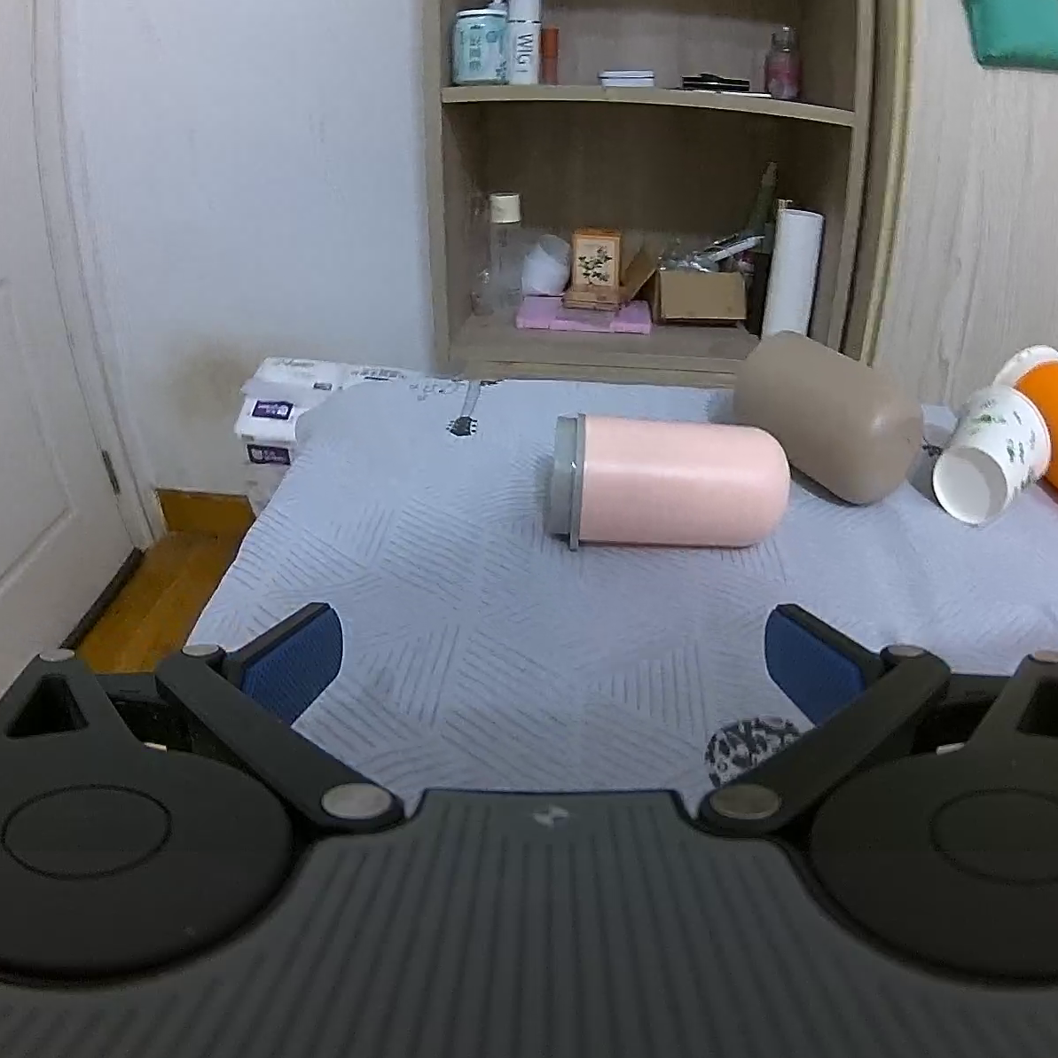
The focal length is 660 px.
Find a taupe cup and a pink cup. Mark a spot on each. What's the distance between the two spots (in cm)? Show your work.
Taupe cup: pixel (827, 426), depth ≈ 35.7 cm
Pink cup: pixel (671, 485), depth ≈ 31.1 cm
Difference in the image plane ≈ 10.7 cm
Depth difference = 35.7 - 31.1 = 4.6 cm
Total distance = √(difference in the image plane² + depth difference²) = √(10.7² + 4.6²) = 11.6 cm
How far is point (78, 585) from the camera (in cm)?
115.3
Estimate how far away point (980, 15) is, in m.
0.468
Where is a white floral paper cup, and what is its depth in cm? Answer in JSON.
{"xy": [991, 466], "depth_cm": 33.1}
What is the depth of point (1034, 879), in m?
0.039
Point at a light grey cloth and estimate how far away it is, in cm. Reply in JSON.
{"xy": [450, 582], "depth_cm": 30.8}
